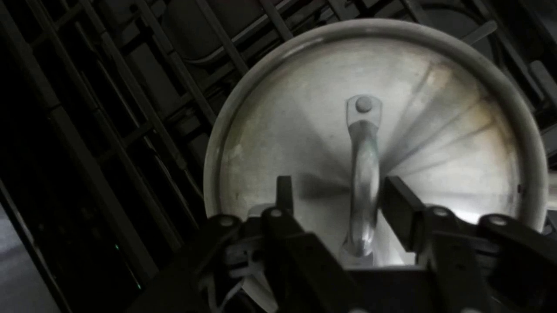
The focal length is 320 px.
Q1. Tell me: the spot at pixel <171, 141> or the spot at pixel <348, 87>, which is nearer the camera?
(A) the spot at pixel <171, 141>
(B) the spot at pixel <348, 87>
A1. B

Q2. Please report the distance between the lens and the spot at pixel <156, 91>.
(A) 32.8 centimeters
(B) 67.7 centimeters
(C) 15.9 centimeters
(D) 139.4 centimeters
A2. A

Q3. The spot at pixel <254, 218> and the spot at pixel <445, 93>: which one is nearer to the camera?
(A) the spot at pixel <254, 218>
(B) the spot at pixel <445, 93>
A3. A

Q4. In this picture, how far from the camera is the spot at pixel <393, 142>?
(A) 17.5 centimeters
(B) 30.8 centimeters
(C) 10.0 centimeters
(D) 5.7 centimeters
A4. A

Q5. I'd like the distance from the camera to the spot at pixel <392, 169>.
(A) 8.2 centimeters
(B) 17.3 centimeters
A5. B

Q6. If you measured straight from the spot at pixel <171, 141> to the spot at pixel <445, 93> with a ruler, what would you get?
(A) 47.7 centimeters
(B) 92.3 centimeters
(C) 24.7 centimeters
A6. C

